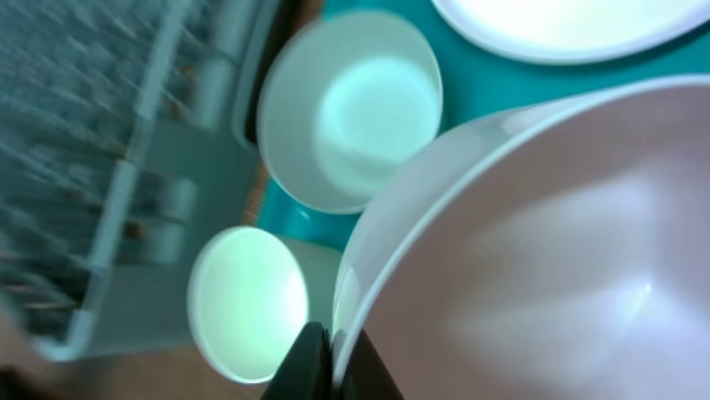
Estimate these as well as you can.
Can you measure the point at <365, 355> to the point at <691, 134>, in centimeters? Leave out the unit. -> 9.4
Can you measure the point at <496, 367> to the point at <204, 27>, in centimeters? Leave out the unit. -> 25.4
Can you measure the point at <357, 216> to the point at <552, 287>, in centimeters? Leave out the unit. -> 16.8
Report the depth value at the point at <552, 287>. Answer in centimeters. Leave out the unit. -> 14.7
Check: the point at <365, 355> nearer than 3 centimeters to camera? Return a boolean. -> false
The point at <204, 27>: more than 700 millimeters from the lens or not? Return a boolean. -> false
